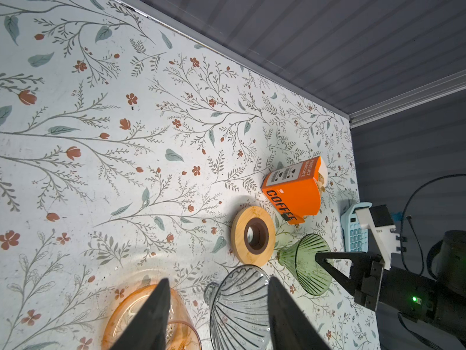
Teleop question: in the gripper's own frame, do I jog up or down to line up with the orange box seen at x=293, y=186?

down

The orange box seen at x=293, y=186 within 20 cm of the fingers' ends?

no

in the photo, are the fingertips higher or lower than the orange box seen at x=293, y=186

lower

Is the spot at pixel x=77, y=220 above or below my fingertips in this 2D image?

above

